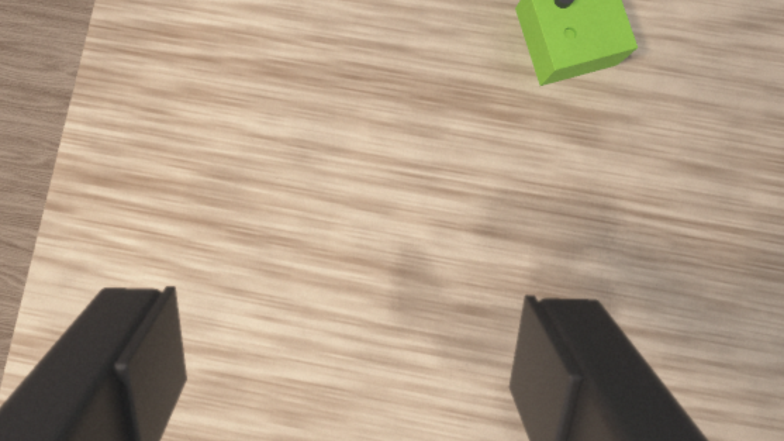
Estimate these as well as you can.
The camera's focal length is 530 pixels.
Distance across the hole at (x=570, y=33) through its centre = 0.4 inches
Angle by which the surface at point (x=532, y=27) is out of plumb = 1°
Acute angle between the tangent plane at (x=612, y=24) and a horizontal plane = 0°
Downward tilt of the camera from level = 83°
